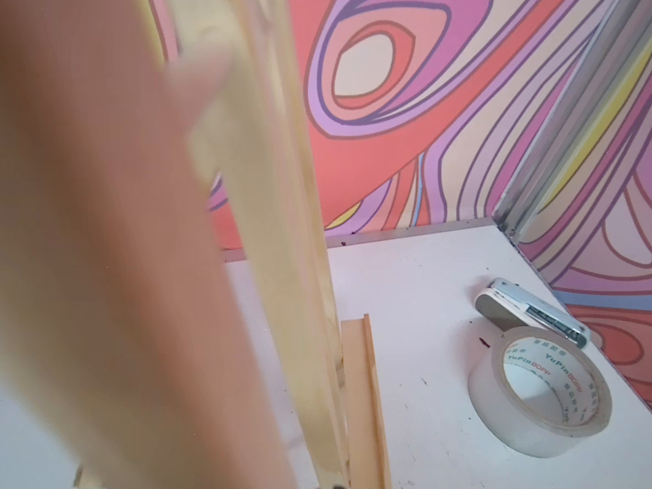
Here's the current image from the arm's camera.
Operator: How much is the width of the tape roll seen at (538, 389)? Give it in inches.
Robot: 4.3 in.
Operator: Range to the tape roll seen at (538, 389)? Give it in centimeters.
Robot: 36.0 cm.
